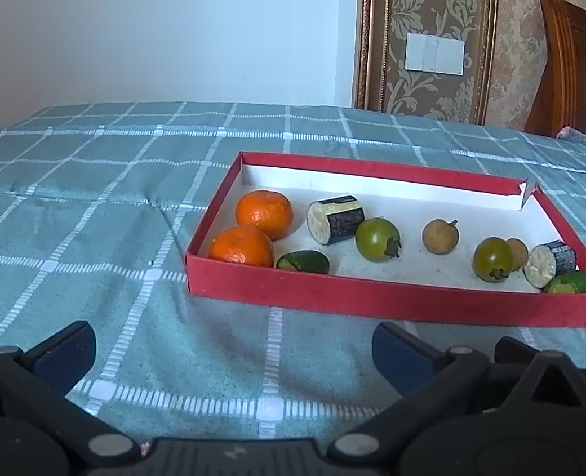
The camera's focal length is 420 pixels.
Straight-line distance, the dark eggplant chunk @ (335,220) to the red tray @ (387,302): 8.4 centimetres.
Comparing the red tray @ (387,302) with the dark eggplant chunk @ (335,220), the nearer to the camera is the red tray.
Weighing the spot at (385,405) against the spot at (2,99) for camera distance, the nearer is the spot at (385,405).
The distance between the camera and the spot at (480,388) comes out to 9.0 centimetres.
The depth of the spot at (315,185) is 41.8 centimetres.
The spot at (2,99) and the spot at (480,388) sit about 103.0 centimetres from each other.
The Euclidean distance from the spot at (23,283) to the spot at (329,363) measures 22.4 centimetres.
